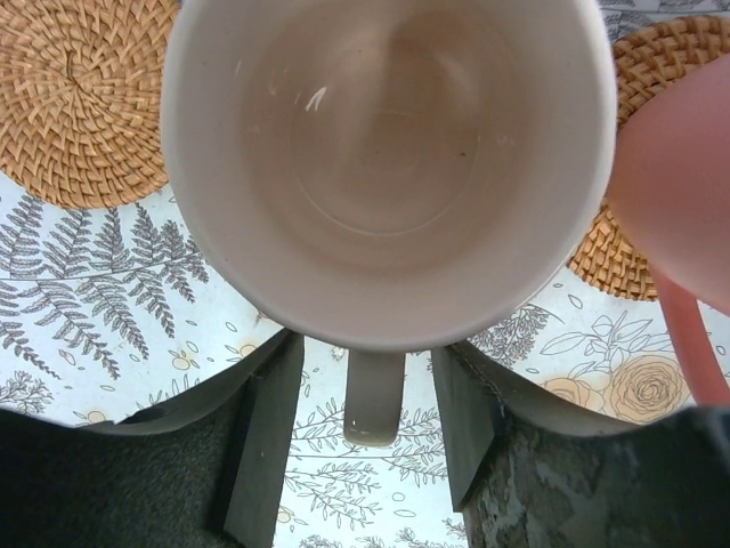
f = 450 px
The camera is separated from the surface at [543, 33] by 8.9 centimetres.
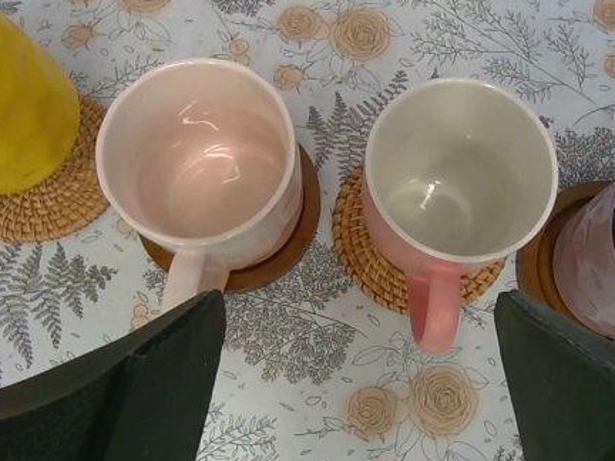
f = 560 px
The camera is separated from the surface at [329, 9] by 37.2 centimetres.
